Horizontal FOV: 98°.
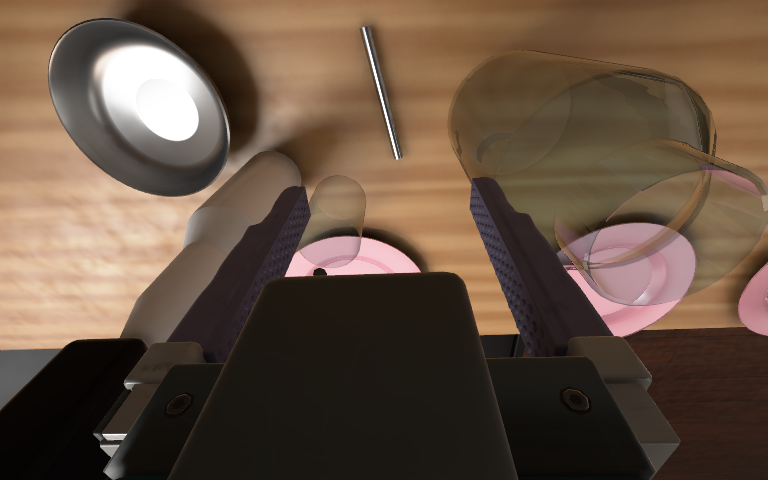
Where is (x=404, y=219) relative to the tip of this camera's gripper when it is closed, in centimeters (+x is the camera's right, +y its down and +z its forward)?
(2.2, -0.3, 23.0)

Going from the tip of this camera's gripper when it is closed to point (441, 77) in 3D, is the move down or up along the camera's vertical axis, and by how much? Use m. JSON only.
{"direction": "up", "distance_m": 0.132}

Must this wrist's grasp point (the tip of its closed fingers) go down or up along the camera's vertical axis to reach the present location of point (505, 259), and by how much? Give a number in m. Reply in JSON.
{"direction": "down", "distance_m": 0.028}

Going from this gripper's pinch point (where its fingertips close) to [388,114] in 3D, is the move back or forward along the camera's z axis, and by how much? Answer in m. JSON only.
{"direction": "forward", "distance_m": 0.157}

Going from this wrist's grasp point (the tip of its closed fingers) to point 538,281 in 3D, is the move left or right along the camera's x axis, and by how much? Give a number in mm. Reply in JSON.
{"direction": "right", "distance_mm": 41}

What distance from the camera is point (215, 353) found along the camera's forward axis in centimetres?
8.2

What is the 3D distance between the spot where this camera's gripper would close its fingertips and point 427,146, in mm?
203

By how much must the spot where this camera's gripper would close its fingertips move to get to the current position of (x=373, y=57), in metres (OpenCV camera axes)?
(-0.012, -0.141, 0.131)

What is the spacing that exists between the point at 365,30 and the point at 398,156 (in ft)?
0.376

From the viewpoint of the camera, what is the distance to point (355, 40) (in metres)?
0.300

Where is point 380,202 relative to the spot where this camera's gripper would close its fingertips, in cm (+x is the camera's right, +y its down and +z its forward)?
(-0.6, -2.2, 21.9)

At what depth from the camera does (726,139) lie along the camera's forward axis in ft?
1.122

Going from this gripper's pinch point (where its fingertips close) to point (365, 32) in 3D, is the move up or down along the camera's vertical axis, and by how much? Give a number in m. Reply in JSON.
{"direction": "up", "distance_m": 0.157}

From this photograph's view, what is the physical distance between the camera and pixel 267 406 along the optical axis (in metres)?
0.034

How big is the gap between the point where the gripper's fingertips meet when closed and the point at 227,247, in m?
0.131

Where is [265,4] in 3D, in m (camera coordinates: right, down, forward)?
(-0.102, -0.202, 0.287)

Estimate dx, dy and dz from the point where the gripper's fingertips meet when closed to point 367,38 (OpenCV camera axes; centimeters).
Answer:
(-1.7, -15.4, 12.3)

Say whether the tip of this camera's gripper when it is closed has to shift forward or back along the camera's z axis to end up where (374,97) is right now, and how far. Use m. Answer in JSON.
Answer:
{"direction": "forward", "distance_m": 0.158}
